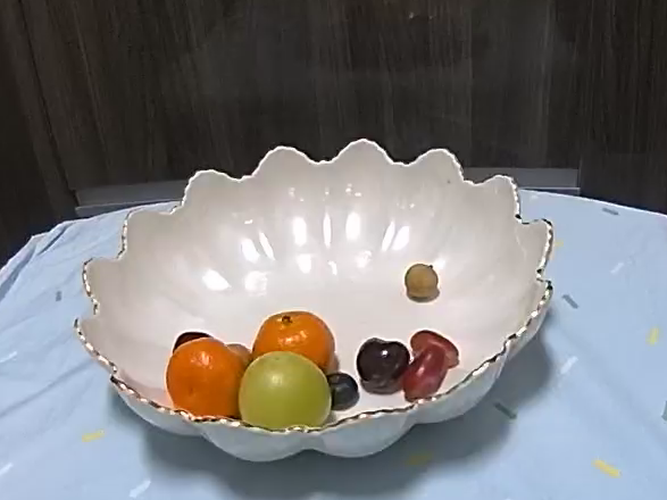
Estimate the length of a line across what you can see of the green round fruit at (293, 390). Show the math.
Actual size ~ 4.7 cm
Edges: (239, 390), (330, 390)
Size in pixels = 330 - 239 = 91 px
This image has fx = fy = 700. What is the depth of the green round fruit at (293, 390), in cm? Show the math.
Depth = focal length * actual size / size in pixels = 700 * 4.7 / 91 = 36.2 cm
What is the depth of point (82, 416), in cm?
39.6
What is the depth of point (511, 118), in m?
0.689
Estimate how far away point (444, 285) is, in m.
0.472
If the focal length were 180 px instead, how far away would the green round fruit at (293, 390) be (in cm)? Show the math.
Depth = focal length * actual size / size in pixels = 180 * 4.7 / 91 = 9.3 cm
